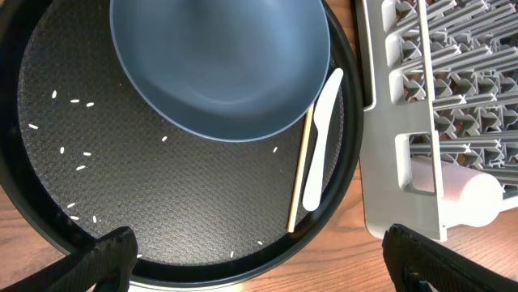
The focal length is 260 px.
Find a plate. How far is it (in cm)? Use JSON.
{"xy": [218, 66], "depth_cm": 28.0}
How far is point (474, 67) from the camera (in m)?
0.39
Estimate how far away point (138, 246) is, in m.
0.25
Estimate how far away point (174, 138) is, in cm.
26.4
